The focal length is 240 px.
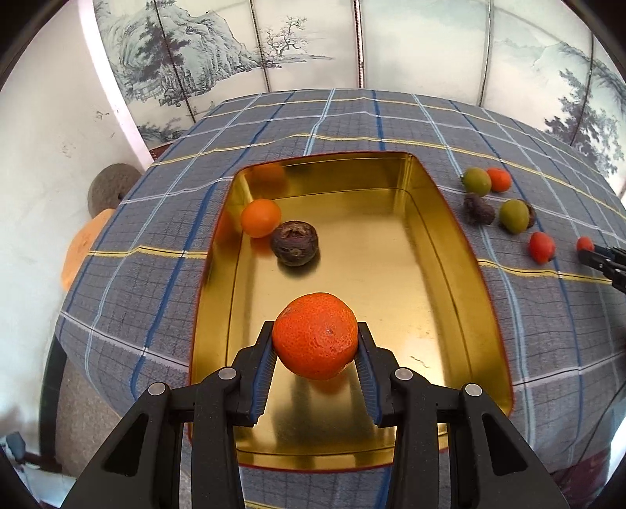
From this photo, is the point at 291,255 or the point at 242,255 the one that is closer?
the point at 291,255

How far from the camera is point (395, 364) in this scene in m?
0.080

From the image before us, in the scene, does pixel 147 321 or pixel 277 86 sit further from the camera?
pixel 277 86

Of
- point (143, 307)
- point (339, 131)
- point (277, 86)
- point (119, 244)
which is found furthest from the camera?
point (277, 86)

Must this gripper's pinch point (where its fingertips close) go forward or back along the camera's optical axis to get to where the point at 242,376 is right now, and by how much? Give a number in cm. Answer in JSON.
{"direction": "back", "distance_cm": 5.6}

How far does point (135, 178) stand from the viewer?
47.04 inches

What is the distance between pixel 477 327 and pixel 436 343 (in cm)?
3.4

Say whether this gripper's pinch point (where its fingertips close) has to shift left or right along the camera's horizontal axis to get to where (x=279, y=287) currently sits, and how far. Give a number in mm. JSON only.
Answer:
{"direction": "left", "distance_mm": 27}

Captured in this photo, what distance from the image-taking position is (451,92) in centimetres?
63.6

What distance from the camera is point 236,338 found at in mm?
169

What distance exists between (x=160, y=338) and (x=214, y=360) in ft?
0.242

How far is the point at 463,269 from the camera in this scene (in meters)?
0.145

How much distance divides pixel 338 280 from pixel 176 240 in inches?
7.21

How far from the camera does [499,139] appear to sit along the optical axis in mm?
322

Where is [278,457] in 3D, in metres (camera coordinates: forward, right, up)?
(0.117, -0.023, -0.125)

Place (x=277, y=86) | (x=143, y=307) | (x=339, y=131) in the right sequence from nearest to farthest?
(x=143, y=307)
(x=339, y=131)
(x=277, y=86)

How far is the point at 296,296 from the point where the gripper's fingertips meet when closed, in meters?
0.058

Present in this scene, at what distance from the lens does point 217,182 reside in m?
0.273

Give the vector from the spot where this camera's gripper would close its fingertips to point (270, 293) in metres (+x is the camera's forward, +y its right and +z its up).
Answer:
(0.058, -0.034, 0.012)

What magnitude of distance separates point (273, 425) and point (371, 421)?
6.4cm

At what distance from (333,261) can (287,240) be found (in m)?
0.043

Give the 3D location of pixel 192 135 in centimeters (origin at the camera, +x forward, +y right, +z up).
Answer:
(42.9, -26.9, 28.7)

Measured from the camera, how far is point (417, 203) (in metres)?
0.215

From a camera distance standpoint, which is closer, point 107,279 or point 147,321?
point 147,321

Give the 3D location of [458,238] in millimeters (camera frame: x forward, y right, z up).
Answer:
(148, 103, 19)

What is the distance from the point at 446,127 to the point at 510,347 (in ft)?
1.293

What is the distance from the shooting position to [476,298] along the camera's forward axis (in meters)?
0.130
